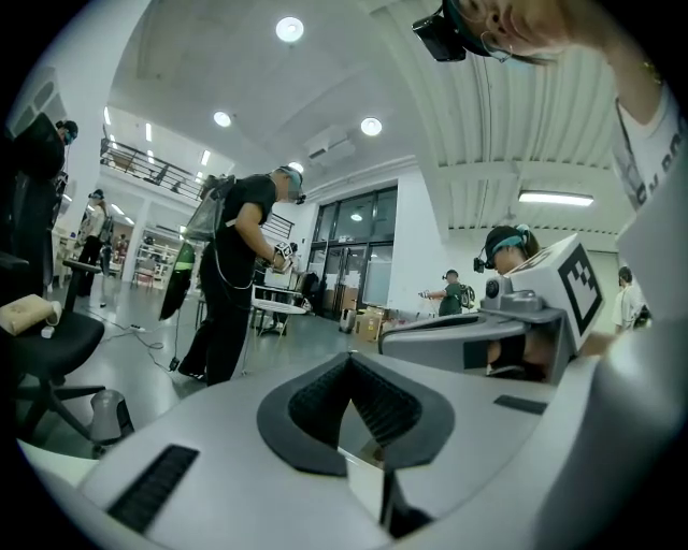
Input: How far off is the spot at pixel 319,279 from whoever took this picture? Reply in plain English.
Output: The spot at pixel 319,279 sits about 17.8 feet away.
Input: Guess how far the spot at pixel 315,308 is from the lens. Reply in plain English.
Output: It's 16.7 feet away.
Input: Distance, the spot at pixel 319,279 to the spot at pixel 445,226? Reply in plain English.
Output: Close to 13.2 feet.
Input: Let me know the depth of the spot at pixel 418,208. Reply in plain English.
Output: Its depth is about 12.1 feet.
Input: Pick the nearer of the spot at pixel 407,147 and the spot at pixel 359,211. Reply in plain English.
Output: That's the spot at pixel 407,147.
